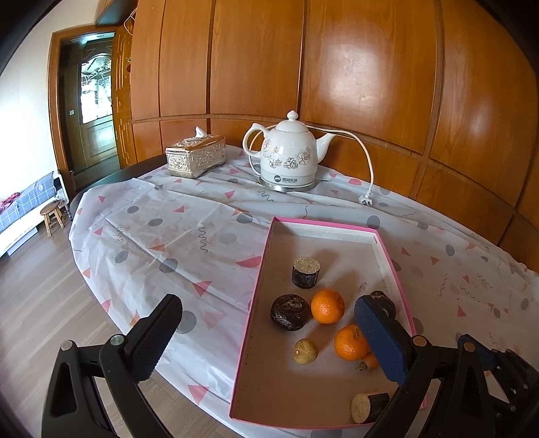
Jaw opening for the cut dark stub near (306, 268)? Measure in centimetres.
It measures about 3.3 cm.
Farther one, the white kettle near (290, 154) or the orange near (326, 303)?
I'd go with the white kettle.
